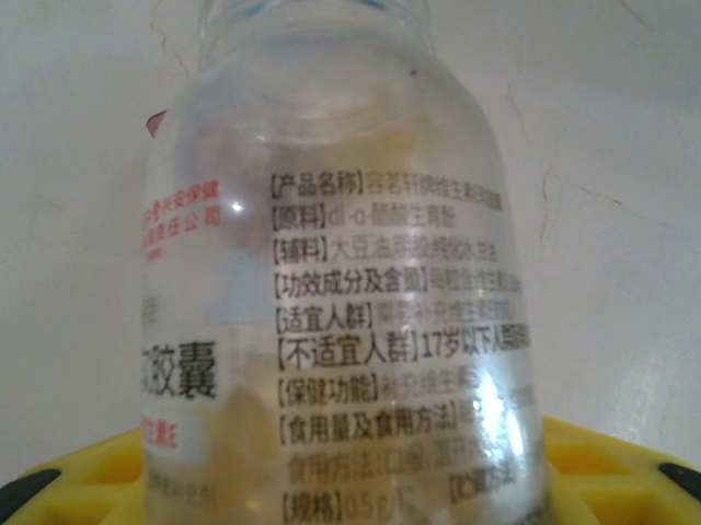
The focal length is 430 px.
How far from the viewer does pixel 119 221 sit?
19.9cm

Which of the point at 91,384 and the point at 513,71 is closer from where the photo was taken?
the point at 91,384

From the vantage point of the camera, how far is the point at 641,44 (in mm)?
242

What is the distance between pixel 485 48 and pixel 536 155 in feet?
0.243

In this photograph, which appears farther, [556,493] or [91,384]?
[91,384]

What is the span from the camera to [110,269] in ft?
0.623

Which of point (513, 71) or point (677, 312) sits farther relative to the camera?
point (513, 71)

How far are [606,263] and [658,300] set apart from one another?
0.085 feet

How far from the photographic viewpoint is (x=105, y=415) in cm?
16.7

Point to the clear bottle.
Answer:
[338,252]

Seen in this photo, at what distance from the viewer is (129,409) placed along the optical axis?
16.8 cm

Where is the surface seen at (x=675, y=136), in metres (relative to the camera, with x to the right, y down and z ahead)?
(0.166, -0.064, 0.218)

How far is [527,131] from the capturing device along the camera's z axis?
0.219 metres

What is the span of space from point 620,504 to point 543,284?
5.52 inches

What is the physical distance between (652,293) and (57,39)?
33.3cm

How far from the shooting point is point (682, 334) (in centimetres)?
18.0

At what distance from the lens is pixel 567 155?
0.213m

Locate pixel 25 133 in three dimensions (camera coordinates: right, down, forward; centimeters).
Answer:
(-16.6, -6.5, 21.7)
